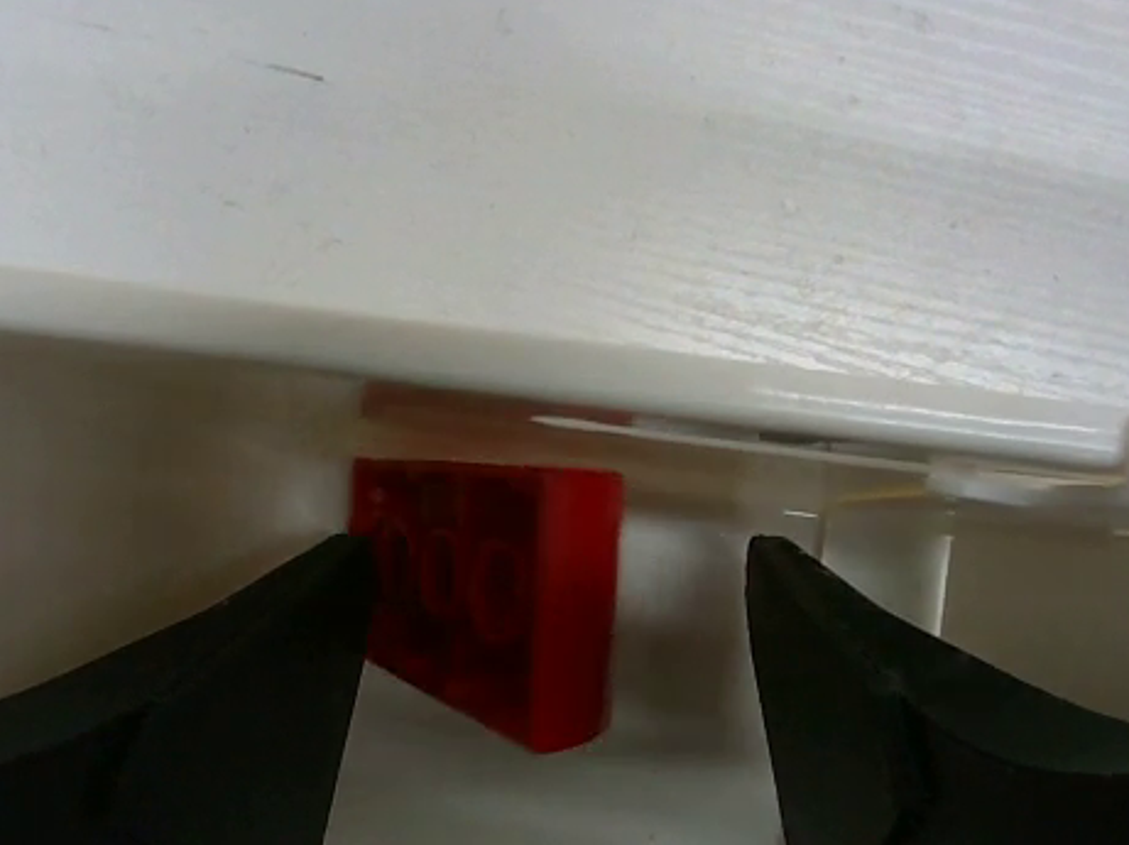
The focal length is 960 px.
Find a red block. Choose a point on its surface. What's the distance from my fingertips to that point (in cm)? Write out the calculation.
Where the fingertips would meet: at (570, 556), depth: about 14.9 cm
Red block: at (493, 586), depth: about 12.5 cm
Ahead = object depth - fingertip depth = 12.5 - 14.9 = -2.4 cm
Right of the fingertips: about -0.9 cm
Down from the fingertips: about 0.1 cm
Straight-line distance = sqrt(ahead^2 + right^2 + down^2) = sqrt((-2.4)^2 + (-0.9)^2 + 0.1^2) = 2.6 cm
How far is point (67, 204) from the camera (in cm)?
15.9
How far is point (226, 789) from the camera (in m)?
0.09
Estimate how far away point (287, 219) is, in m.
0.16
